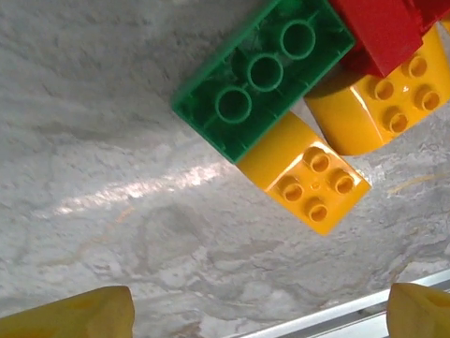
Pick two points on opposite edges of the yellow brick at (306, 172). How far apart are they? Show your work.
Actual size ≈ 3.1 cm
Opposite edges: (278, 203), (329, 148)
Size in pixels = √((329 - 278)² + (203 - 148)²) = 75 px
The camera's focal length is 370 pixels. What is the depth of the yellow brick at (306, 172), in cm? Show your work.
Distance from the camera = focal length × actual size / size in pixels = 370 × 3.1 / 75 = 15.3 cm
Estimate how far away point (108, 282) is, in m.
0.169
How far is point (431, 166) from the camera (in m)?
0.190
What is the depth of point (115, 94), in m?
0.141
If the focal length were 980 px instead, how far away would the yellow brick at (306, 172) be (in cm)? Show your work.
Distance from the camera = focal length × actual size / size in pixels = 980 × 3.1 / 75 = 40.5 cm
